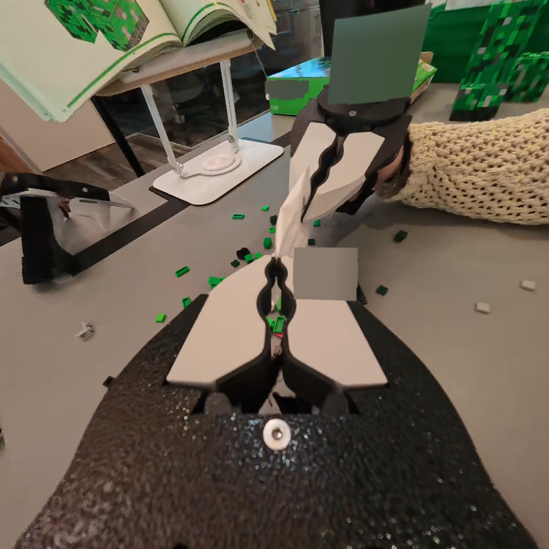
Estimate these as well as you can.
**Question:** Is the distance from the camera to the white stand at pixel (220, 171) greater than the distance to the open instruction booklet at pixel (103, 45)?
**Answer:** Yes

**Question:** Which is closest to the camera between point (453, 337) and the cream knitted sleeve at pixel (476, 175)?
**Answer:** Point (453, 337)

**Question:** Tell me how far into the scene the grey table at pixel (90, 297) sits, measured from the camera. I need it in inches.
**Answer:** 10.5 inches

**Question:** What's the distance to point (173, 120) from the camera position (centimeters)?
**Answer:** 305.8 centimeters

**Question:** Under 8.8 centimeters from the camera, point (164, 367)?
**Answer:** Yes

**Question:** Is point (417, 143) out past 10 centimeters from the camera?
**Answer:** Yes

